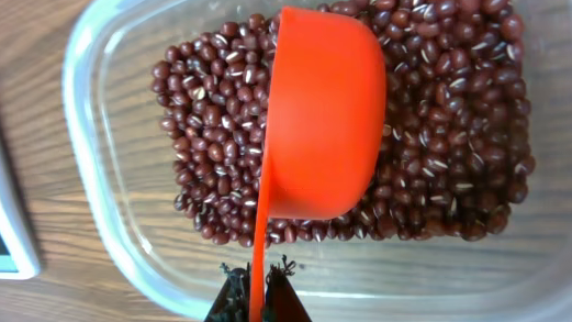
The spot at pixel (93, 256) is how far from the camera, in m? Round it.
0.25 m.
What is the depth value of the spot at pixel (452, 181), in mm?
The depth is 122 mm.
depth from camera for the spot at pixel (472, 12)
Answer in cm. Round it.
Estimated at 11 cm.
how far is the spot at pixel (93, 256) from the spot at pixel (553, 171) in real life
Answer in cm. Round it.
28 cm
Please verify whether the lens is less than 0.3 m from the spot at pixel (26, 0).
yep
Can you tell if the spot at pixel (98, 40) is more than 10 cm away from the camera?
yep
